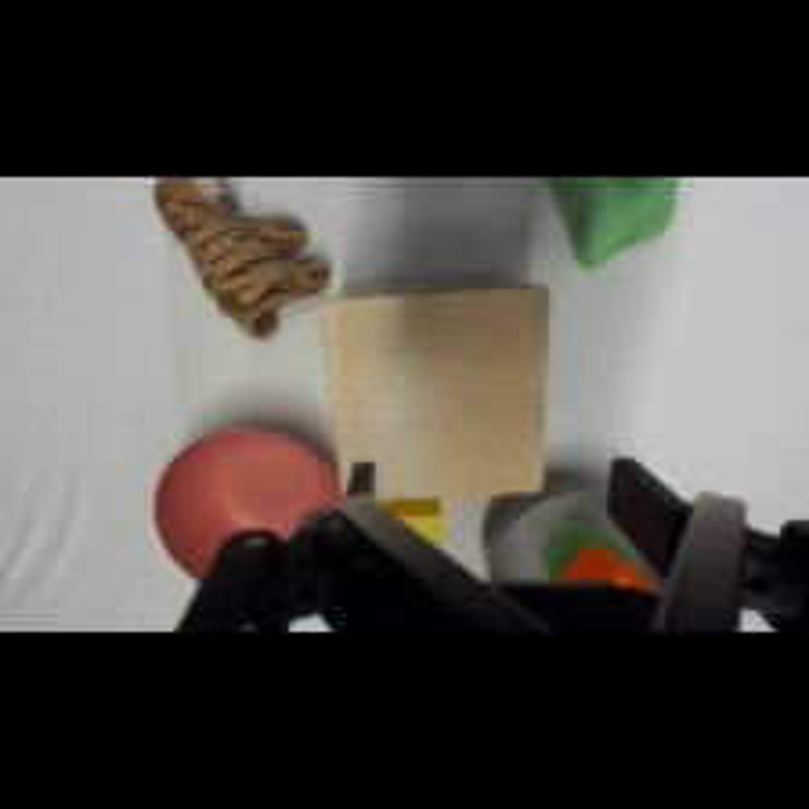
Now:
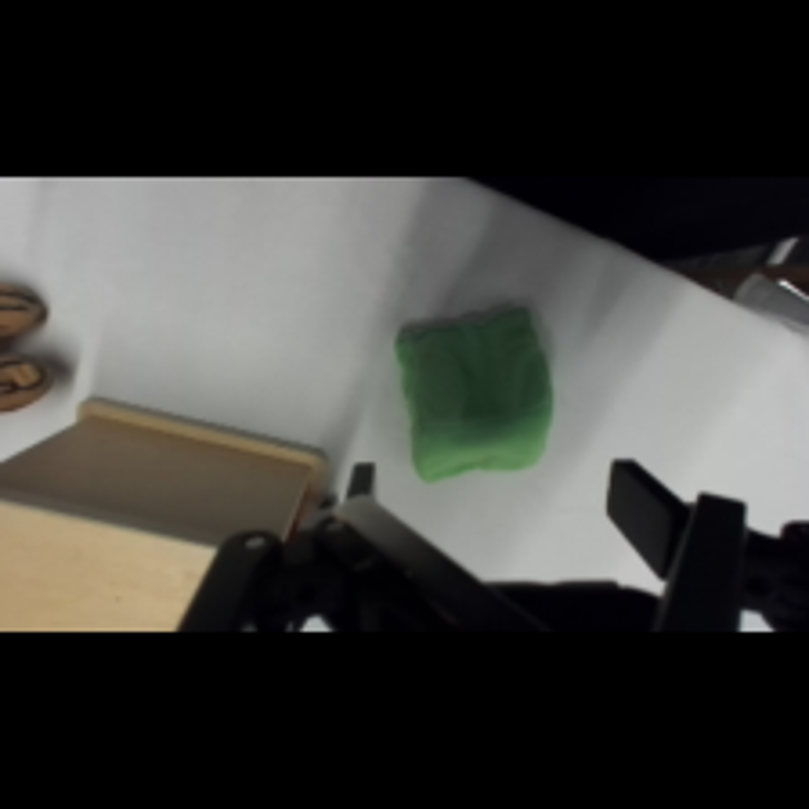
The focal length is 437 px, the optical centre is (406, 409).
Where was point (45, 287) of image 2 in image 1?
[303, 216]
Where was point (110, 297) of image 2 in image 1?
[344, 209]
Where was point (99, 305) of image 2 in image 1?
[338, 217]
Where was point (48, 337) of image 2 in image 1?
[311, 251]
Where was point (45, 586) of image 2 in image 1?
[403, 349]
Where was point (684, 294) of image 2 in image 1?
out of view
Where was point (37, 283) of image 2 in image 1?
[298, 215]
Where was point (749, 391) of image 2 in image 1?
out of view
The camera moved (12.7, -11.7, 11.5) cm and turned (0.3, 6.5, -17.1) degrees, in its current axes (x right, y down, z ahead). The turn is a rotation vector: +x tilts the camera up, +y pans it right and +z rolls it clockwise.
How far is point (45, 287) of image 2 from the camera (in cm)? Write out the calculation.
Match in image 1: (303, 216)
Lens distortion: small
Corrected for the turn = (303, 216) rotated by (-0.3, -6.5, 17.1) degrees = (314, 184)
Shift in x = 314 - 45 = 269 px
Pixels from centre = 314 - 406 = -92 px
Depth = (focal length * move right - pixels from centre * move ahead) / shift = (437 * 12.7 - (-92) * 11.5) / 269 = (5549.9 - (-1058)) / 269 = 6607.9 / 269 = 24.6 cm
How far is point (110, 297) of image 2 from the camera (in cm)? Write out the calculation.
Match in image 1: (344, 209)
Lens distortion: small
Corrected for the turn = (344, 209) rotated by (-0.3, -6.5, 17.1) degrees = (356, 192)
Shift in x = 356 - 110 = 246 px
Pixels from centre = 356 - 406 = -50 px
Depth = (focal length * move right - pixels from centre * move ahead) / shift = (437 * 12.7 - (-50) * 11.5) / 246 = (5549.9 - (-575)) / 246 = 6124.9 / 246 = 24.9 cm
